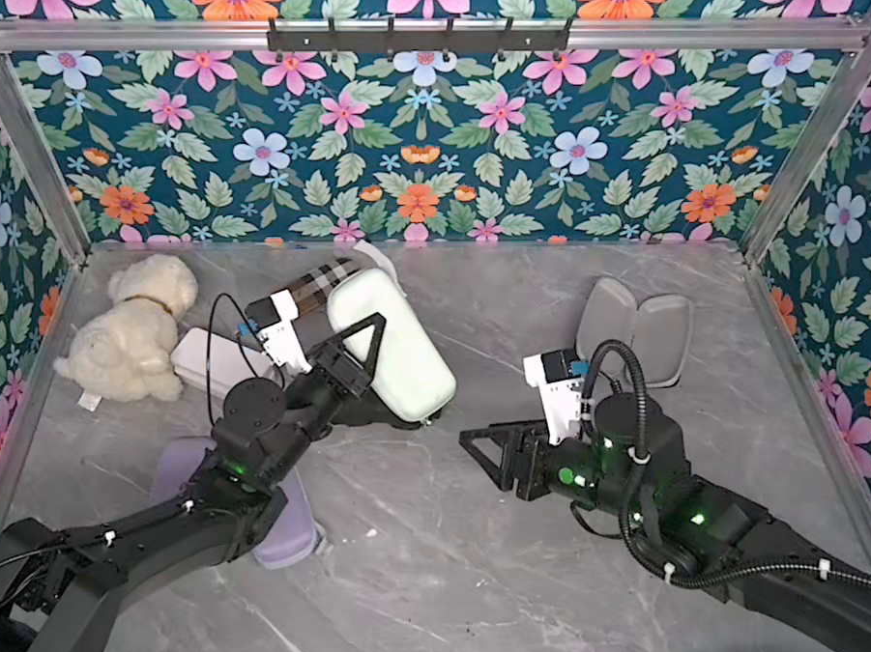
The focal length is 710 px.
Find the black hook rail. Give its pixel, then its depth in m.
(450, 41), 0.943 m
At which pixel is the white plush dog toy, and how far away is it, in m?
(121, 349), 0.981 m
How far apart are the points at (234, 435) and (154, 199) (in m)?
0.687
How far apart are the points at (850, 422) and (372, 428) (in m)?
0.698
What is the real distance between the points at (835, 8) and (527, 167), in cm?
45.3
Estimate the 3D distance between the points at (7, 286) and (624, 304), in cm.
95.6
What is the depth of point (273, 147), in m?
1.115
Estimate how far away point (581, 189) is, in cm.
118.6
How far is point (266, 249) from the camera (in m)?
1.247
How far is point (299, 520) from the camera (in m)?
0.893
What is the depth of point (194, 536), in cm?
57.5
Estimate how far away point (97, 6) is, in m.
0.933
